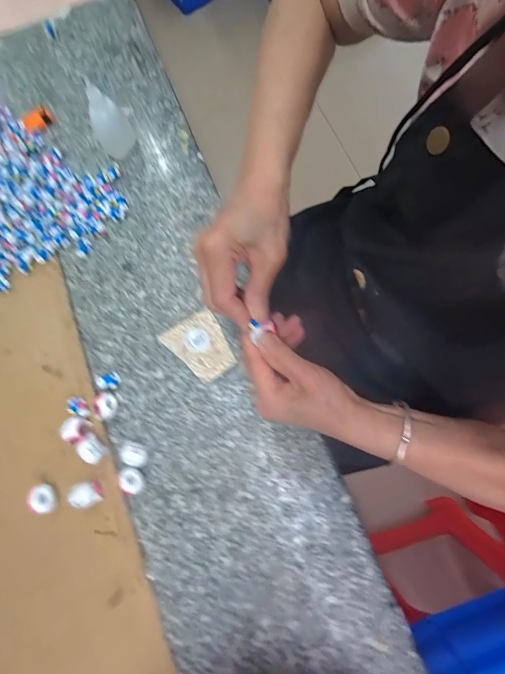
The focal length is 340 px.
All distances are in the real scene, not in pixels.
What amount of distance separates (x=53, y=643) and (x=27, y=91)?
0.66 meters

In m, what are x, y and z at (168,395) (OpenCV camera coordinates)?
(-0.090, 0.062, 0.364)

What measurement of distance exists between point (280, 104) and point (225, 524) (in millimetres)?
382

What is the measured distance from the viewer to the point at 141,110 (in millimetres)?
453

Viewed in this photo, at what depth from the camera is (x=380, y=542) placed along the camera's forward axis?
2.792ft

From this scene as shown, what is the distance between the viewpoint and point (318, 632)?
12.02 inches

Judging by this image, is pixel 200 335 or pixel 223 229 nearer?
pixel 223 229

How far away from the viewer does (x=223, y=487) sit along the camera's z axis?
0.34m

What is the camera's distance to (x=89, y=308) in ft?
1.30

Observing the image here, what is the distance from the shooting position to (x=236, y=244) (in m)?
0.26

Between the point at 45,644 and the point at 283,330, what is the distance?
1.175 ft

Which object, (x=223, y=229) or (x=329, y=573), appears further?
(x=329, y=573)

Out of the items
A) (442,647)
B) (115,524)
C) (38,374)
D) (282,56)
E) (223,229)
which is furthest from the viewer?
(442,647)

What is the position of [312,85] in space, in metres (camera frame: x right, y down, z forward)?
(0.052, -0.218, 0.295)

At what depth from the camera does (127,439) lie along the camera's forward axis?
355 mm

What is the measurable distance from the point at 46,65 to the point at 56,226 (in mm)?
269

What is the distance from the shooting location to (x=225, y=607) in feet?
1.03

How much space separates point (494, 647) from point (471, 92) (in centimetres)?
59.7

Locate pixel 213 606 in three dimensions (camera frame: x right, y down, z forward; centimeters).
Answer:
(-3.6, 25.0, 31.6)

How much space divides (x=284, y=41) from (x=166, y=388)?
1.102 ft

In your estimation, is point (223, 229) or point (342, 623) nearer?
point (223, 229)

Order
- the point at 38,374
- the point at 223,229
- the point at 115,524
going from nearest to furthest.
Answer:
the point at 223,229 < the point at 115,524 < the point at 38,374

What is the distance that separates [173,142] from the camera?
1.438 feet
